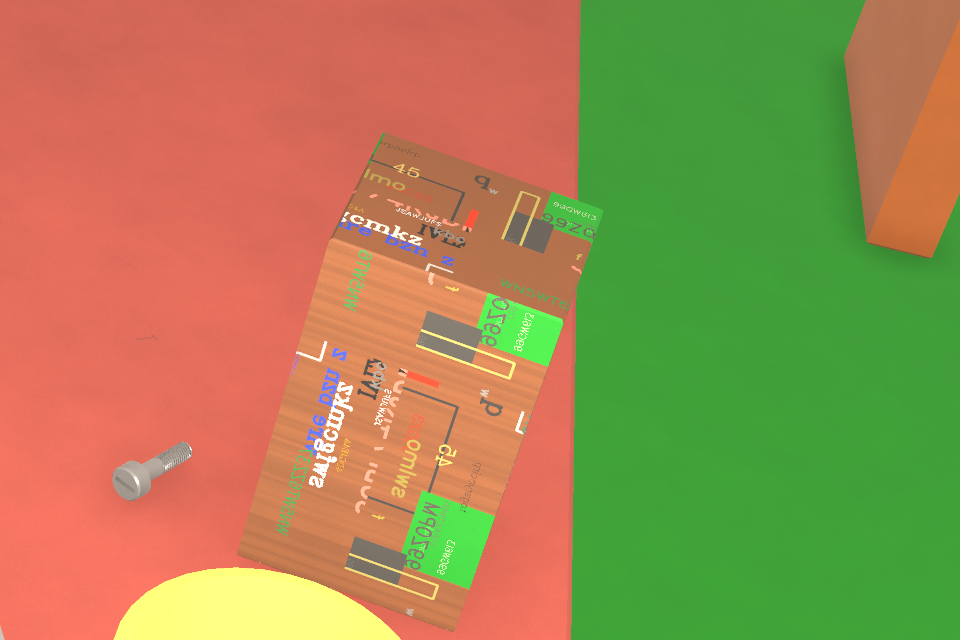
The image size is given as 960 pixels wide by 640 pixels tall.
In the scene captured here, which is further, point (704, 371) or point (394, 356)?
point (704, 371)

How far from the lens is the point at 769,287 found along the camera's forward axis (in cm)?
274.0

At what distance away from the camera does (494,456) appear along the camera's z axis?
2.988ft

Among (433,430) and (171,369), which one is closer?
(433,430)

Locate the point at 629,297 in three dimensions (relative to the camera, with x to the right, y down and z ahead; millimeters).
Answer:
(128, -19, 2668)

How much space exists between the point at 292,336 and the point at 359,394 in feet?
0.472

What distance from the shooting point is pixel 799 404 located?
2.607 metres

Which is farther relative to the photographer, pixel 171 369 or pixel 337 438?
pixel 171 369

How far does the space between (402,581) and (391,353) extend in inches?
3.23

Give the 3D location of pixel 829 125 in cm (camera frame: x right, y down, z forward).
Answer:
(33.7, -18.8, 300.0)

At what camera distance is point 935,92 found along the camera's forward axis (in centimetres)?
274.5

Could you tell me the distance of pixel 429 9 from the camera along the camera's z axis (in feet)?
4.107

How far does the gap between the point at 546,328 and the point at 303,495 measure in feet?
0.331

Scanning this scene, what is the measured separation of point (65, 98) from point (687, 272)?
1.629m

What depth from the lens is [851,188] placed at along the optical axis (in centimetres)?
291.5

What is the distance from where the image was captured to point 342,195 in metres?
1.127

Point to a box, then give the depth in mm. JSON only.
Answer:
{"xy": [416, 379], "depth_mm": 902}

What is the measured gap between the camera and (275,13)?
3.993ft
